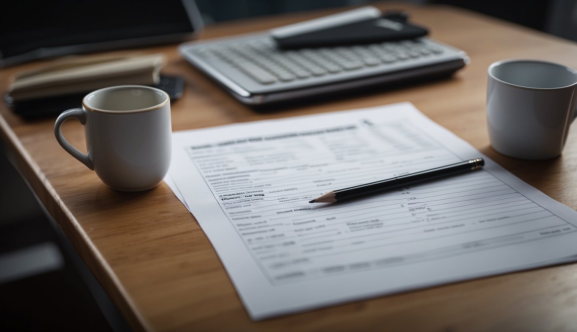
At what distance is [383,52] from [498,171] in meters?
0.32

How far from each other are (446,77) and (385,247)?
49 centimetres

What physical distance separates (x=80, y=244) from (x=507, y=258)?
1.17 ft

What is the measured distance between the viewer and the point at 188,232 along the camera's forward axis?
0.42 metres

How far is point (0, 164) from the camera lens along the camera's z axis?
1.36 m

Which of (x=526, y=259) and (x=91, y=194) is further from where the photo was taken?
(x=91, y=194)

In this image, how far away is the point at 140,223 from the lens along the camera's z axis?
431 mm

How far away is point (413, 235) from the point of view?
0.40m

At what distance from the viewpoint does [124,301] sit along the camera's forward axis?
0.35 meters

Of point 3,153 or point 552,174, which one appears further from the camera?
point 3,153

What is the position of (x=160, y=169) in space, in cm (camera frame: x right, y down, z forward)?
(-13, 0, 47)

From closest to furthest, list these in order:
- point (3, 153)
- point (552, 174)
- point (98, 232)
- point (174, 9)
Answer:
1. point (98, 232)
2. point (552, 174)
3. point (174, 9)
4. point (3, 153)

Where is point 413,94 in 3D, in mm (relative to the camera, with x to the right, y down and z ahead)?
(189, -109, 732)

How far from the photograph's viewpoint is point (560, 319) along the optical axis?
326 mm

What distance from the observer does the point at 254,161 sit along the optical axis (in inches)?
21.2

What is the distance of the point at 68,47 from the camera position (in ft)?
2.89

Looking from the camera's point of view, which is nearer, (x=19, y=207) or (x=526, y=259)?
(x=526, y=259)

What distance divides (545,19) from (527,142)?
144 centimetres

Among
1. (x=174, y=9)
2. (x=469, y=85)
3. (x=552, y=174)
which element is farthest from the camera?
(x=174, y=9)

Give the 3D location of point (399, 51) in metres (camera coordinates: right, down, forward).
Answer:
(0.18, -0.18, 0.76)

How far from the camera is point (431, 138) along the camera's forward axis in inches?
23.3

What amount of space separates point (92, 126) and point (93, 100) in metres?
0.05

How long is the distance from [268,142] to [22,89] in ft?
1.12
